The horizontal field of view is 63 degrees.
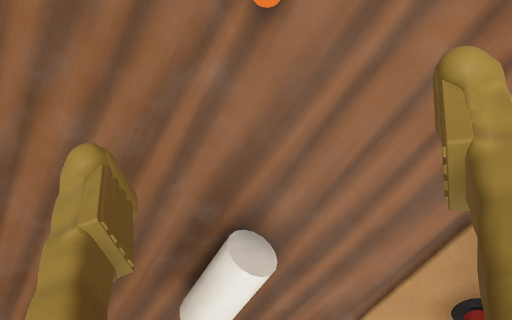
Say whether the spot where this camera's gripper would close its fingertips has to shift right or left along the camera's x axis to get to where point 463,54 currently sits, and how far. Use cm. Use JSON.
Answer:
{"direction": "right", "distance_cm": 5.0}

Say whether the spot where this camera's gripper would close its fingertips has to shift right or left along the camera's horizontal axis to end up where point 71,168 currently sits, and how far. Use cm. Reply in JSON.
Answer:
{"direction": "left", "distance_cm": 6.1}

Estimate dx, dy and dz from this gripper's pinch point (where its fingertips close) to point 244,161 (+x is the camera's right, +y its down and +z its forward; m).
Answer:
(-0.015, 0.009, 0.247)

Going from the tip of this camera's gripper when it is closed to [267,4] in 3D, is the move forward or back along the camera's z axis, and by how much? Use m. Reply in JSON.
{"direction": "forward", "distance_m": 0.148}

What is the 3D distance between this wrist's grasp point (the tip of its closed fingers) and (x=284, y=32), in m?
0.198

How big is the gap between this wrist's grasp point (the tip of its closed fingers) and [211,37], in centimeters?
20.3

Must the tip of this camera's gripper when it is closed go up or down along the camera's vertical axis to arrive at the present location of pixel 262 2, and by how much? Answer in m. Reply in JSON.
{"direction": "up", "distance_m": 0.098}

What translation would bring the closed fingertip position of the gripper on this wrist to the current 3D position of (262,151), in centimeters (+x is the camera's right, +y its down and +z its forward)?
(0.2, 0.0, 24.0)

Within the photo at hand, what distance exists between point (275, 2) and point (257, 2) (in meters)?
0.012

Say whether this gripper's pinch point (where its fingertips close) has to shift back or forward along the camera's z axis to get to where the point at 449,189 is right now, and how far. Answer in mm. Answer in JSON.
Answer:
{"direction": "back", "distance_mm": 37}

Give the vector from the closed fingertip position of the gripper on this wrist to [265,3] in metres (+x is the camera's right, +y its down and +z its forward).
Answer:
(0.002, -0.098, 0.148)

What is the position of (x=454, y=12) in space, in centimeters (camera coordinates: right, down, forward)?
(14.3, -10.6, 30.2)

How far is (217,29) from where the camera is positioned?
12.30 inches

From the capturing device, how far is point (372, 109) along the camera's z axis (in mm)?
349

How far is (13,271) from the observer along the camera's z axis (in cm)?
47.8

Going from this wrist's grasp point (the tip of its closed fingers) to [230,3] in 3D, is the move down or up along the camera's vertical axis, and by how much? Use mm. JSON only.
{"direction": "up", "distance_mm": 105}

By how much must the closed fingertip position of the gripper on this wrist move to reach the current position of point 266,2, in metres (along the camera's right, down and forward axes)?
(0.003, -0.098, 0.148)

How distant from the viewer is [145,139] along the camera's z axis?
371 mm
